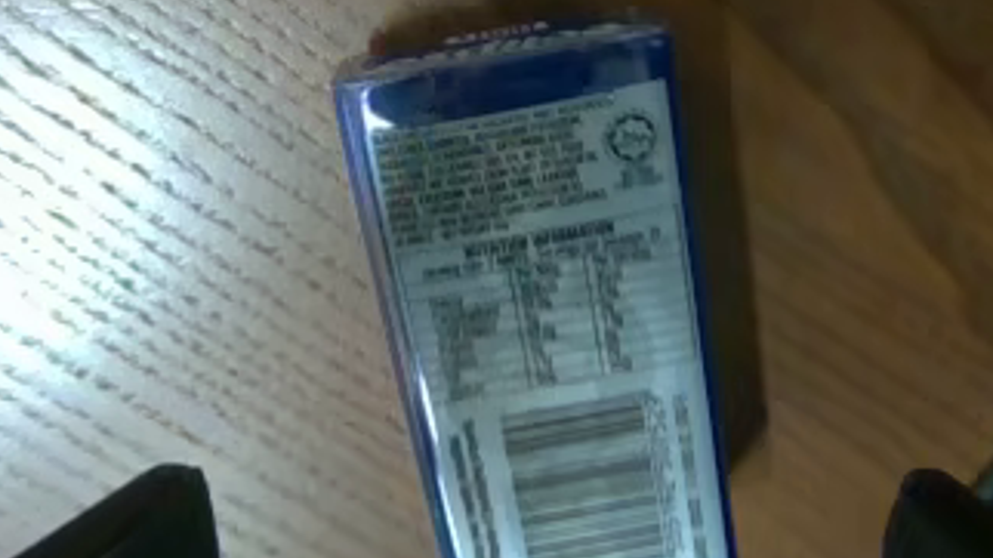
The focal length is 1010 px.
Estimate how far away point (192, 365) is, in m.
0.14
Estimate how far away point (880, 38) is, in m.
0.14
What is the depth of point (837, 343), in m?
0.15
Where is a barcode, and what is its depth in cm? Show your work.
Location: (578, 445)
Edges: (517, 500), (657, 476)
Size in the image = √((657 − 517)² + (500 − 476)²) = 142 px
Real size ≈ 1.8 cm
Distance = focal length × real size ÷ size in the image = 1010 × 1.8 ÷ 142 = 12.8 cm
